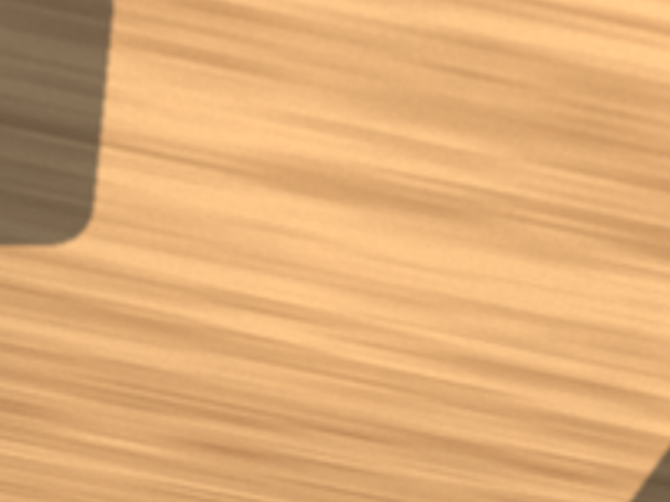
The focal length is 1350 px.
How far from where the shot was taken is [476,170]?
0.144 metres

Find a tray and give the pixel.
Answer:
[229, 232]

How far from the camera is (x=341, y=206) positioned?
147 millimetres

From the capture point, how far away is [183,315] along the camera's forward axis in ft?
0.512

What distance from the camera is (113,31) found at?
0.134 meters

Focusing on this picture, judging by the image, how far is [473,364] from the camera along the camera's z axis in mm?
160

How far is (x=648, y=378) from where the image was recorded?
161 millimetres

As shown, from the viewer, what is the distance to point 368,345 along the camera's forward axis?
6.23 inches

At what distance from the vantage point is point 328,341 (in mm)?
158
